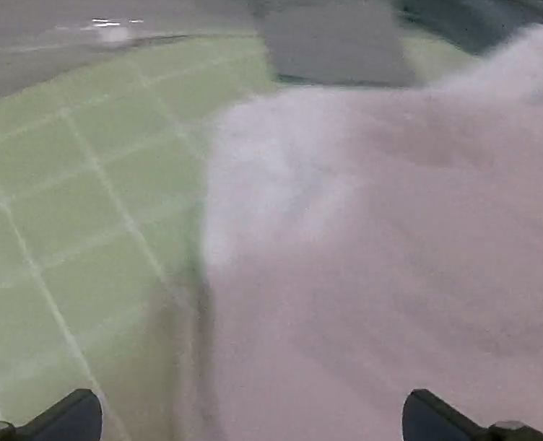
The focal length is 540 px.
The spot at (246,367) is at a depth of 0.198 metres.
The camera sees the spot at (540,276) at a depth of 0.267 metres.
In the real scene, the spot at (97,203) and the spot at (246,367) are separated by 0.095 metres, point to point.
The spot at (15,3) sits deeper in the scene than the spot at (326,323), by 0.054 metres.
